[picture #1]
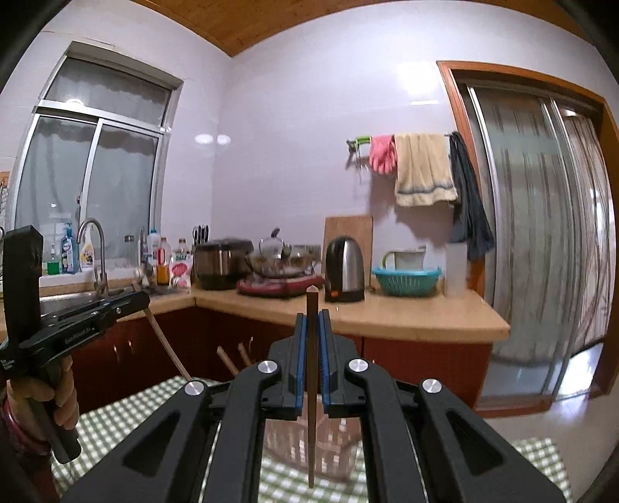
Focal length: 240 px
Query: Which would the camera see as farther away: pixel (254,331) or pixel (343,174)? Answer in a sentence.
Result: It would be pixel (343,174).
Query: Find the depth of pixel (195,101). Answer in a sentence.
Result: It's roughly 1.40 metres from the lens.
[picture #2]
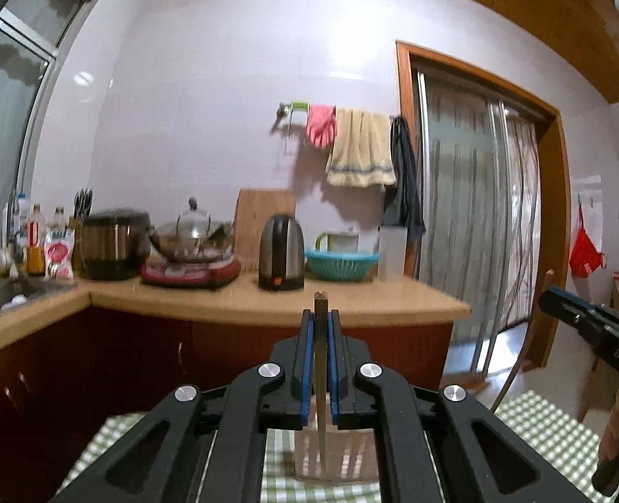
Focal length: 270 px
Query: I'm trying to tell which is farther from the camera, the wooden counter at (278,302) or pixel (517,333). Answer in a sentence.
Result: My answer is pixel (517,333).
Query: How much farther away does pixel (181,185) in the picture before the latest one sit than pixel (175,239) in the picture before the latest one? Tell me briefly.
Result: About 0.19 metres.
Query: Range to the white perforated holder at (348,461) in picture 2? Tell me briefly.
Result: Roughly 0.29 metres.
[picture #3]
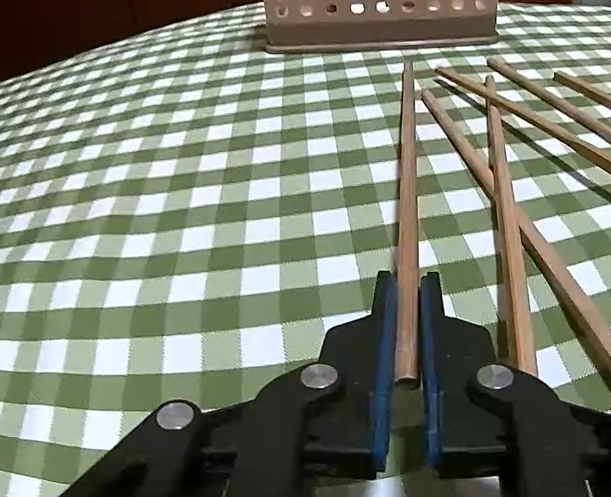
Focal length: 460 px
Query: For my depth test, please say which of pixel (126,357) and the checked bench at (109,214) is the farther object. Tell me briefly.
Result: The checked bench at (109,214).
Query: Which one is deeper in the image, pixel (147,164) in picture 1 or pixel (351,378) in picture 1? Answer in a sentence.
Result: Pixel (147,164) in picture 1 is further.
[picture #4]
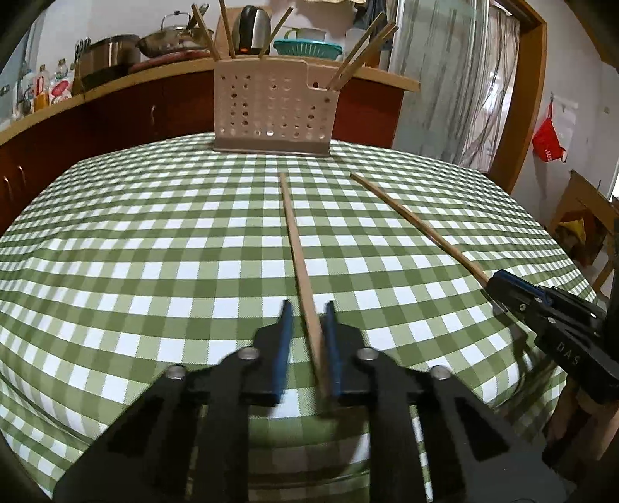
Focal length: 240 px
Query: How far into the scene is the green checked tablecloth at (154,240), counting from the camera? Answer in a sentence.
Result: Its depth is about 0.16 metres.
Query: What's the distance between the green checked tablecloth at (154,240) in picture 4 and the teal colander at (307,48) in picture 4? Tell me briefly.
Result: 0.92 metres or so.
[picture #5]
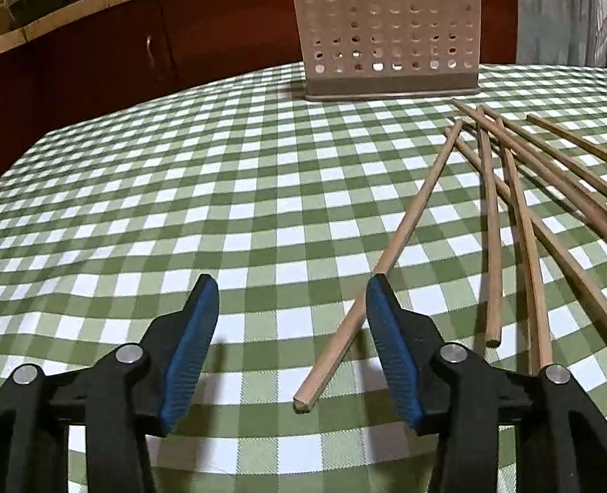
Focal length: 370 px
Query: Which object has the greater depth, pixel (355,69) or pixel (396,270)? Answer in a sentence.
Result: I'd go with pixel (355,69).
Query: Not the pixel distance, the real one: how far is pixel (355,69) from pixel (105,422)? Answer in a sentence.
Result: That's roughly 0.34 metres.
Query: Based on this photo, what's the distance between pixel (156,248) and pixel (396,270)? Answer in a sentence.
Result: I get 0.13 metres.
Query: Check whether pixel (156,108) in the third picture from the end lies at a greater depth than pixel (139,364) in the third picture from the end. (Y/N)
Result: Y.
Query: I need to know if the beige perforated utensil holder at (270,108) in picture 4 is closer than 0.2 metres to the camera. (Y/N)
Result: N.
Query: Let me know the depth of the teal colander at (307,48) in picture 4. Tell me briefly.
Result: 0.67 metres, roughly.
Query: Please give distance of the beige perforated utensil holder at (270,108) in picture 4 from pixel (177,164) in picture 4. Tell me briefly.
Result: Best guess: 0.15 metres.
